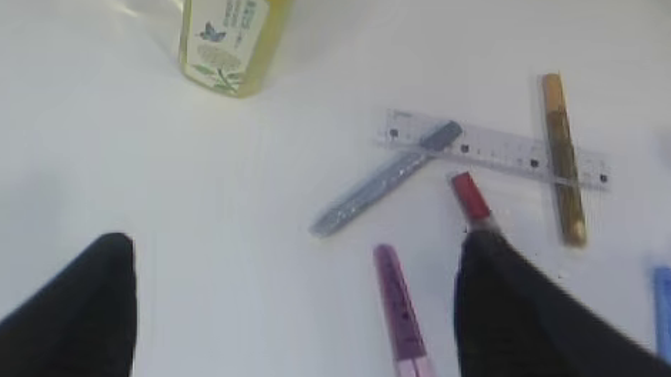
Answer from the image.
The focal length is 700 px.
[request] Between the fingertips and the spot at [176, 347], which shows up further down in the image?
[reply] The spot at [176, 347].
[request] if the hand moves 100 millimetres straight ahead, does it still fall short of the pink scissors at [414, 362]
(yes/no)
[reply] Yes.
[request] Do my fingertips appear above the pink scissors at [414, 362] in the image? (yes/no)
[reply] Yes.
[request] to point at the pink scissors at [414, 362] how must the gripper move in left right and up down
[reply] Right: 72 millimetres, down: 222 millimetres.
